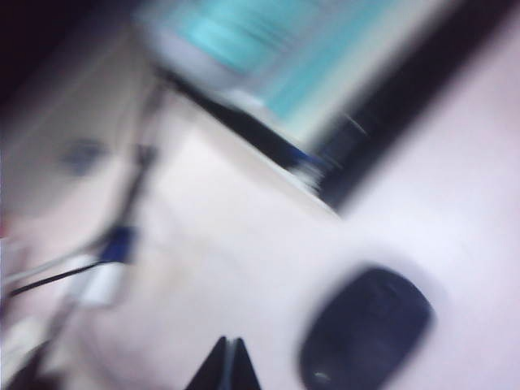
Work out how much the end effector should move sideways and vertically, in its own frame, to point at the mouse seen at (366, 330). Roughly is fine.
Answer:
7 centimeters to the right / 10 centimeters down
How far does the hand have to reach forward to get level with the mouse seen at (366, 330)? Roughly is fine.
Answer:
9 centimeters
